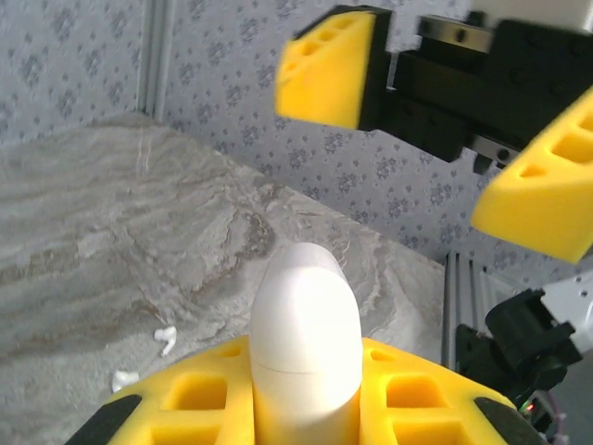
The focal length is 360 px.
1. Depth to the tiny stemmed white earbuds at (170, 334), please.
Somewhere near 15.0 in.
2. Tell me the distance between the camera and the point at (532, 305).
The depth is 14.6 in.
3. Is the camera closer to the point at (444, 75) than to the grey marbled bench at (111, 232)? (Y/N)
Y
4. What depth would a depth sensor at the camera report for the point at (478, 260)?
27.5 in from the camera.
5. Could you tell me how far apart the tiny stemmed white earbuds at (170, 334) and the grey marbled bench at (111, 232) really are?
I get 7.0 in.
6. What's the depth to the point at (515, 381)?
I'd estimate 14.9 in.
